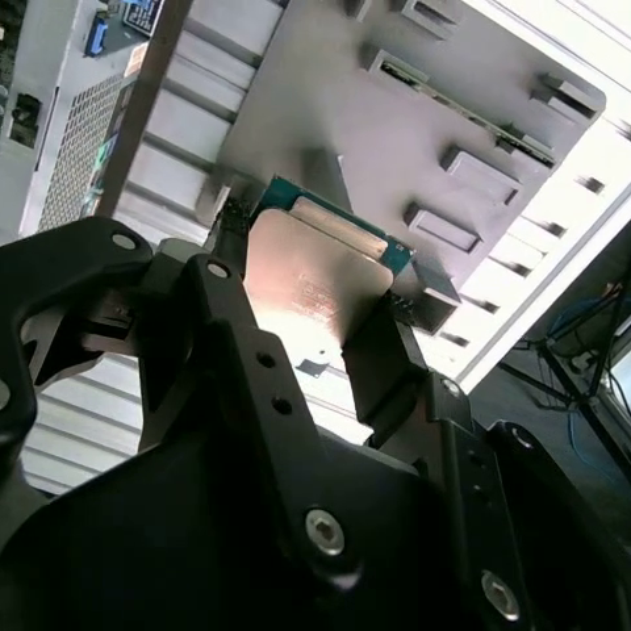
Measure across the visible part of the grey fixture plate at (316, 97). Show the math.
Actual size: about 21.5 cm
Opposite edges: (270, 47), (539, 187)
Apparent size = sqrt((539 - 270)^2 + (187 - 47)^2) = 303 px
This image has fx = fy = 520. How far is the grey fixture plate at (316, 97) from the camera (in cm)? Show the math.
Distance from the camera = focal length * actual size / apparent size = 520 * 21.5 / 303 = 36.9 cm
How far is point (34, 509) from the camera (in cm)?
6.4
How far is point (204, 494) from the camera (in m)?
0.067
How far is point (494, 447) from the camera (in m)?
0.108
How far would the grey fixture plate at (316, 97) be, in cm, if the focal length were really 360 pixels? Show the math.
Distance from the camera = focal length * actual size / apparent size = 360 * 21.5 / 303 = 25.5 cm
